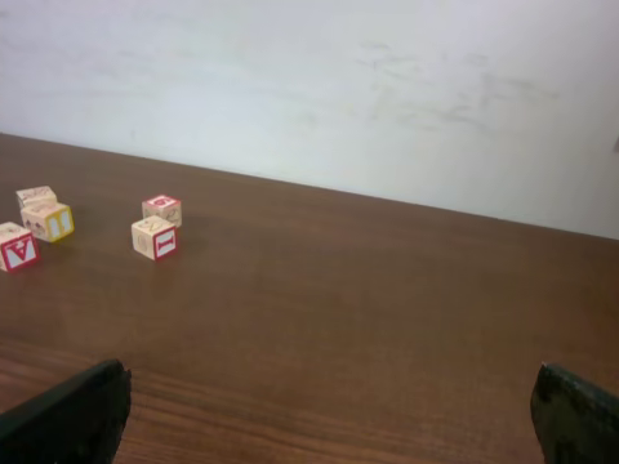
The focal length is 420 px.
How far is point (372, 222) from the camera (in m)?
0.560
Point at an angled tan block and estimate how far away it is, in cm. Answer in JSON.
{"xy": [154, 230], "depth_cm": 41.2}
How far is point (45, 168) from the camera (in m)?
0.564
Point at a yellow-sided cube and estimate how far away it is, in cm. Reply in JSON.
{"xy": [47, 217], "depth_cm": 40.7}
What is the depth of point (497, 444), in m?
0.287
